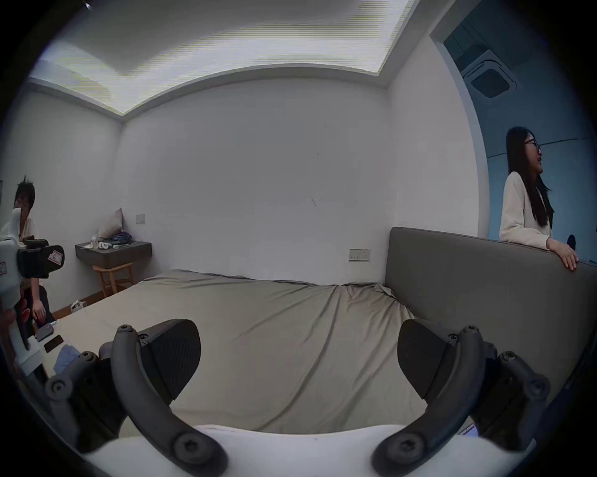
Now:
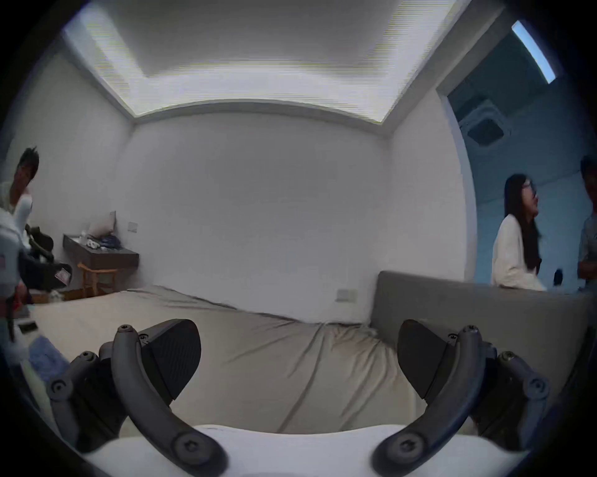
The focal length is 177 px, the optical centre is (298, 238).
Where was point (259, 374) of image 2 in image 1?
[275, 342]
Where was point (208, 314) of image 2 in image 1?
[221, 290]
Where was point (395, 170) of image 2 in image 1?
[398, 122]
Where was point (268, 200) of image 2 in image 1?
[269, 166]
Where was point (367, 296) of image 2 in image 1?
[380, 254]
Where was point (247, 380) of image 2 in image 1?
[263, 349]
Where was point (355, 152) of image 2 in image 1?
[354, 107]
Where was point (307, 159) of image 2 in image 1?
[304, 119]
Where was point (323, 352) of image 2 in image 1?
[338, 314]
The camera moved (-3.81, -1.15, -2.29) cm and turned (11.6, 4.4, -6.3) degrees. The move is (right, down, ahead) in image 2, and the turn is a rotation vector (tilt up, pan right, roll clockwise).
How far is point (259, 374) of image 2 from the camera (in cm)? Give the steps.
In image 1: (275, 342)
Lens distortion: too large to triangulate
Depth by eye ≈ 58.0 cm
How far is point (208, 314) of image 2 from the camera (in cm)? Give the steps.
In image 1: (221, 290)
Lens distortion: too large to triangulate
Depth by eye ≈ 105.6 cm
